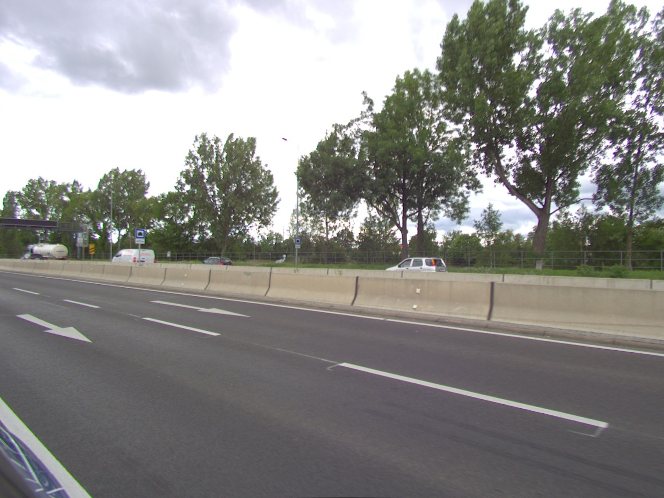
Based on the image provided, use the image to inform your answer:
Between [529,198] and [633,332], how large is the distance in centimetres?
2683

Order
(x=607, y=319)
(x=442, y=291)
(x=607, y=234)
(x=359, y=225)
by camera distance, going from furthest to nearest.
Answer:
(x=359, y=225)
(x=607, y=234)
(x=442, y=291)
(x=607, y=319)

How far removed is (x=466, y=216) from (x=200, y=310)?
101ft

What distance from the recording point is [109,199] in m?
79.1

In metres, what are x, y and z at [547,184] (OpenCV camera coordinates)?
(16.12, -4.65, 30.25)

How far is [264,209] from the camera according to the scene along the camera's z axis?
60441 millimetres

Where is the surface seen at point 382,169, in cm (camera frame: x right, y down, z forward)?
(333, -507, 2696)

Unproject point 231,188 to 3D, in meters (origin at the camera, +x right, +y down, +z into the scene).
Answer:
(-13.38, -7.89, 56.06)

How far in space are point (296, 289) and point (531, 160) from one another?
25552mm

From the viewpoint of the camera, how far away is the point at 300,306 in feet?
34.8

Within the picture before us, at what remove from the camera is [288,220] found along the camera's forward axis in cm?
5431

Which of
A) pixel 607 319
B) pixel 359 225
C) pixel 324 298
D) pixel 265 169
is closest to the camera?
pixel 607 319

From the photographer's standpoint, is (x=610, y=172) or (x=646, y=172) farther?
(x=610, y=172)

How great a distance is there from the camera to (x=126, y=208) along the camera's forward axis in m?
74.7

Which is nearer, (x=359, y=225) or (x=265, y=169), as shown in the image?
(x=359, y=225)

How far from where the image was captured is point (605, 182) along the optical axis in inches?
1150

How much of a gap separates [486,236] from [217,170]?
3345 centimetres

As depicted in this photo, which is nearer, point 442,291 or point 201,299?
point 442,291

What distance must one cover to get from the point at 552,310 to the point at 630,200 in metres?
24.0

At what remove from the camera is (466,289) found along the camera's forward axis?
8.41 metres

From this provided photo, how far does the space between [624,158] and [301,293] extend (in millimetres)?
26651

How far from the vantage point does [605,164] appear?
2978 centimetres

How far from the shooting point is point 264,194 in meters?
61.5
